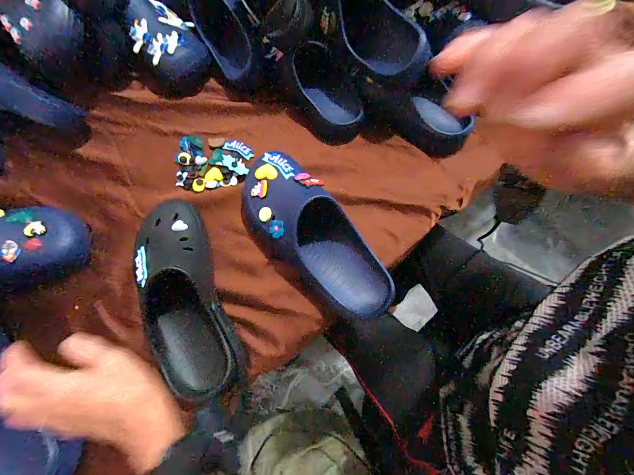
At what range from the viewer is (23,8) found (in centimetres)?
45.6

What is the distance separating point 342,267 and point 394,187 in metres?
0.170

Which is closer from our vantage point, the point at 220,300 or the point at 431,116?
the point at 220,300

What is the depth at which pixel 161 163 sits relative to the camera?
51.3 cm

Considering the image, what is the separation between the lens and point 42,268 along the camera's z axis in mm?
404

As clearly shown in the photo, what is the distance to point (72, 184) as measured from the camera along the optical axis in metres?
0.495

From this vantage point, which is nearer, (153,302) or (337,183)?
(153,302)

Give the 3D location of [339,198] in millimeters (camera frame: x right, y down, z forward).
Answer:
(37, -64, 470)

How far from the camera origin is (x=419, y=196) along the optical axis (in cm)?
46.2

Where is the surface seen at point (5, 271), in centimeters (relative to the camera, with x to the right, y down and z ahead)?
(-41.4, 4.5, 38.3)

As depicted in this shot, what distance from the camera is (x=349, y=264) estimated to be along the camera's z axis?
15.69 inches

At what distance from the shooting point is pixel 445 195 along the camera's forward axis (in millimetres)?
456

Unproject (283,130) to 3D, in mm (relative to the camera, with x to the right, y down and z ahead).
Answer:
(-61, -194, 524)

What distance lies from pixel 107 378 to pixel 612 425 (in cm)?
36.2

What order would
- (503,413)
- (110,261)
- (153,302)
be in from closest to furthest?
(503,413) < (153,302) < (110,261)

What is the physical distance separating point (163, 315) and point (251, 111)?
1.279ft

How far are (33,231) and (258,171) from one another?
1.062 feet

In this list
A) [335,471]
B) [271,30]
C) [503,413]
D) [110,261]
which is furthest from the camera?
[335,471]

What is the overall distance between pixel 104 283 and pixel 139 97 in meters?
0.366

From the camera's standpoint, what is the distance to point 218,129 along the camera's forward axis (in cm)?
53.5

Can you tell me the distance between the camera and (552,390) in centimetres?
18.9

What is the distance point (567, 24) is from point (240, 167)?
487 mm

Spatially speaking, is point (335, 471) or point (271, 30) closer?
point (271, 30)
